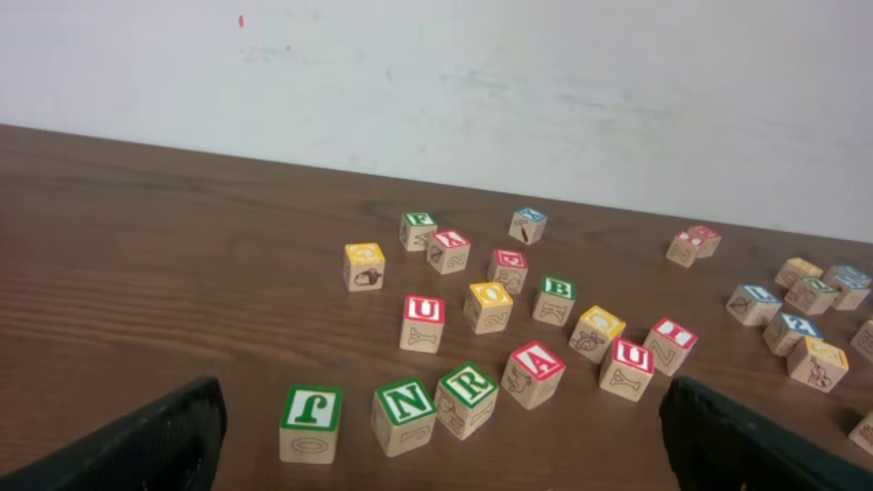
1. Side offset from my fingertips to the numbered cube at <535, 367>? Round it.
7 cm to the right
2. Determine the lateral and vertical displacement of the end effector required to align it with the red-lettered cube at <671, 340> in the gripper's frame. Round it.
19 cm to the right, 15 cm down
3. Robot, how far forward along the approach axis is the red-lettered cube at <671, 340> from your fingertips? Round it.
About 21 cm
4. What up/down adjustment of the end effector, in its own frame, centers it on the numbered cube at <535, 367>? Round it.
14 cm down
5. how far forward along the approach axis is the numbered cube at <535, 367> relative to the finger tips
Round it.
About 17 cm
